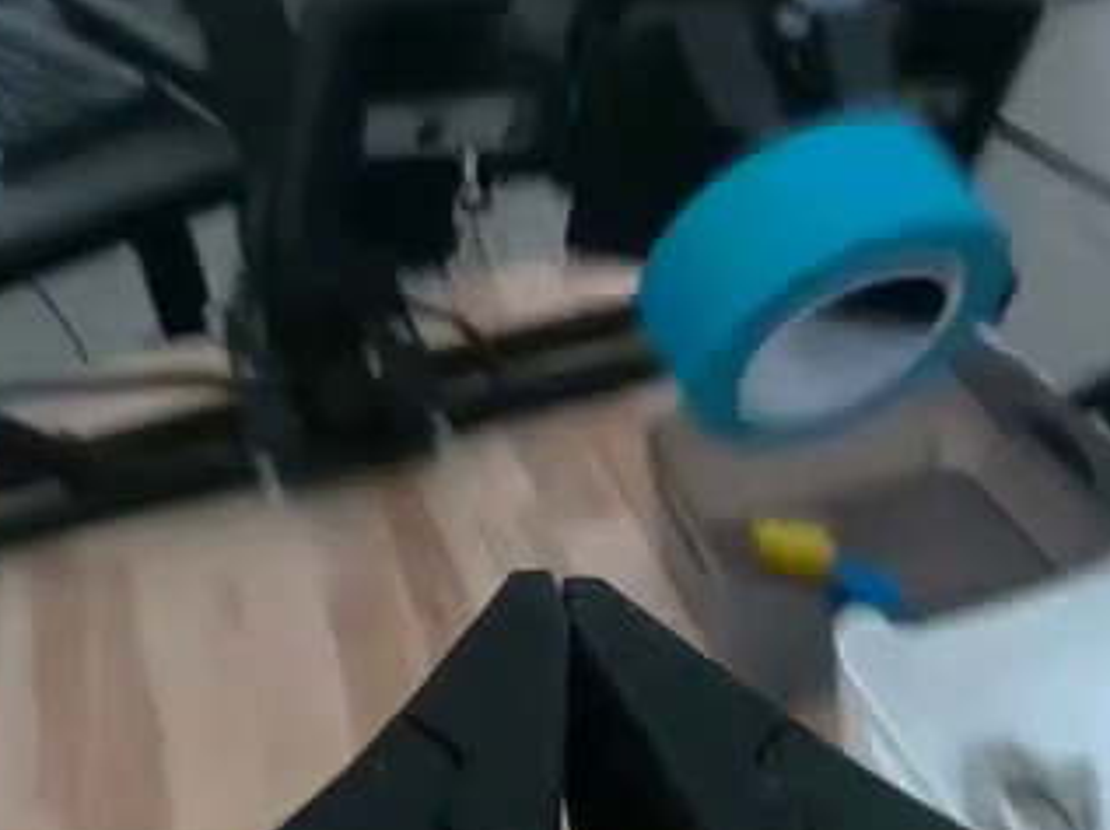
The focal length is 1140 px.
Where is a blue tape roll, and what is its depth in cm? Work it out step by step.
Position in the image: (845, 211)
Endpoints: (675, 376), (964, 184)
Size in pixels = √((964 - 675)² + (376 - 184)²) = 347 px
Real size ≈ 5.6 cm
Distance from the camera = focal length × real size / size in pixels = 1140 × 5.6 / 347 = 18.4 cm
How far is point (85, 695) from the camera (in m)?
0.57
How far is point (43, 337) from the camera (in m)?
0.86
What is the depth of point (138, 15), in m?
1.01
